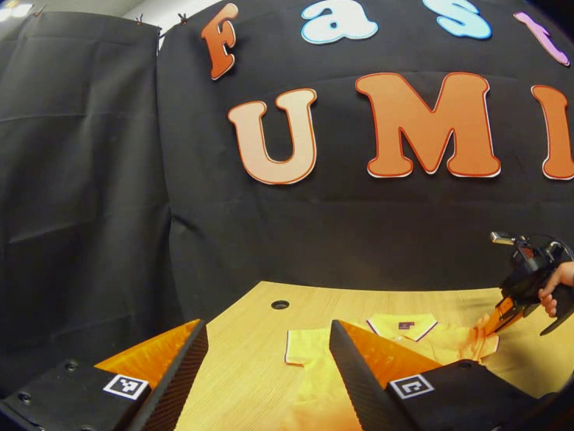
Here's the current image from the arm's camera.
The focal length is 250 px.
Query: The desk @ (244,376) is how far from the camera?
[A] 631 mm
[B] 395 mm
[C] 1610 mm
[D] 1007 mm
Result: B
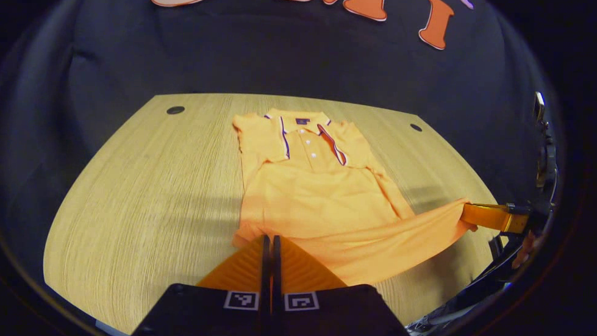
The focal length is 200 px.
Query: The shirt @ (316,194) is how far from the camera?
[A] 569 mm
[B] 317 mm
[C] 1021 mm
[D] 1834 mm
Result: B
